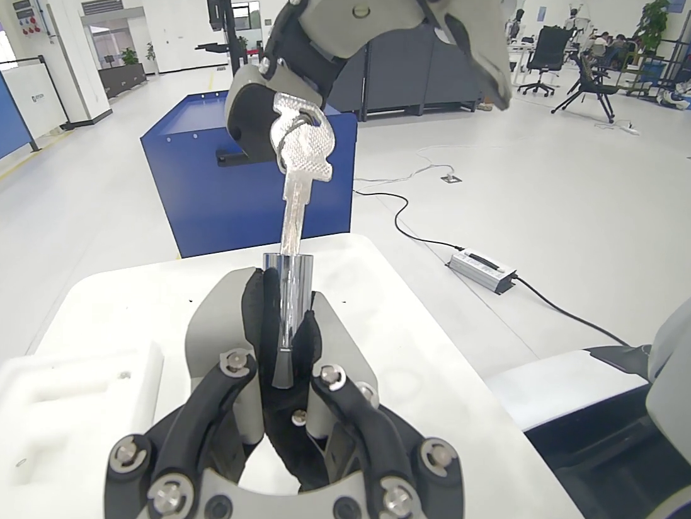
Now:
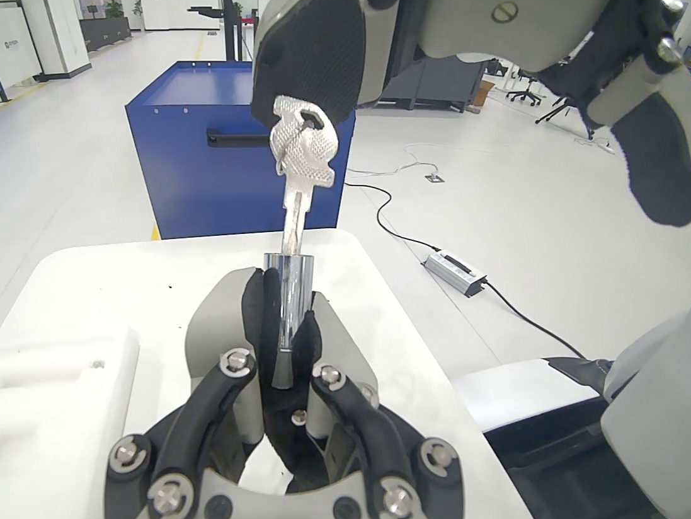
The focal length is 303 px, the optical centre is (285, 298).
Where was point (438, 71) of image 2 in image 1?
[443, 74]
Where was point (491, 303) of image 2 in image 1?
[523, 299]
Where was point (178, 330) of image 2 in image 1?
hidden
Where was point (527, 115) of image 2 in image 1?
[542, 106]
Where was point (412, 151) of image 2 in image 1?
[426, 154]
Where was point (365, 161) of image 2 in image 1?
[378, 170]
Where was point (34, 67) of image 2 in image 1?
[60, 117]
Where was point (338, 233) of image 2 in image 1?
[352, 237]
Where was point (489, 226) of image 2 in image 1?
[513, 221]
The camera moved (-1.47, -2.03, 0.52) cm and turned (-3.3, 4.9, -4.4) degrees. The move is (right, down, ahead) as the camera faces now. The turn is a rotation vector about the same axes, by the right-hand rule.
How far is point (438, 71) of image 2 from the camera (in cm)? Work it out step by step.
Same point in image 1: (443, 74)
Lens distortion: too large to triangulate
Depth by eye ≈ 360.1 cm
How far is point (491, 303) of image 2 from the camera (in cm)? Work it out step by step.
Same point in image 1: (523, 299)
Lens distortion: too large to triangulate
Depth by eye ≈ 139.3 cm
